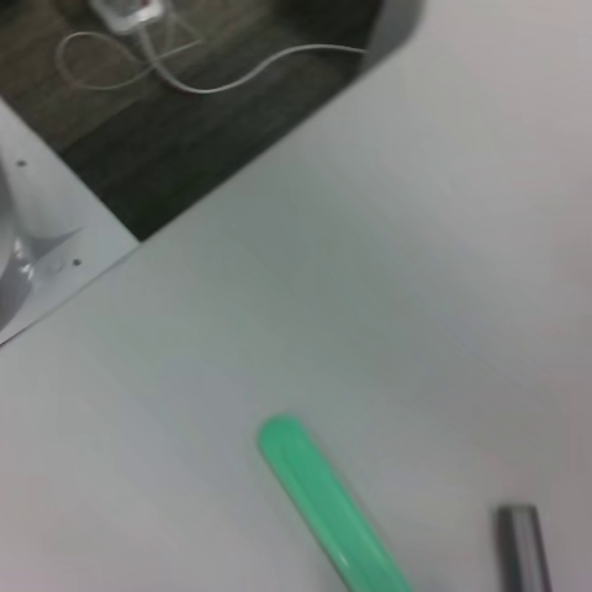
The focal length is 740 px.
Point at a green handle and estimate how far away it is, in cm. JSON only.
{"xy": [352, 543], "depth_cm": 23.6}
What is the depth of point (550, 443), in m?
0.26
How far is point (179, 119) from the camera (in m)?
1.17
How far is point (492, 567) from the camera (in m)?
0.24
